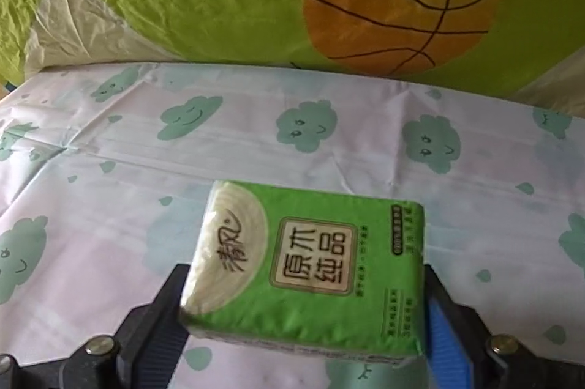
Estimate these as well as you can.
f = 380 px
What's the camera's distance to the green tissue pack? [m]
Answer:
0.098 m
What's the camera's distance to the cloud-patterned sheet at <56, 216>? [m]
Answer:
0.203 m
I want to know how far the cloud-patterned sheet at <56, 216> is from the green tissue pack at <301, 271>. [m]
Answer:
0.189 m
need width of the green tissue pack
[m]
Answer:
0.065 m
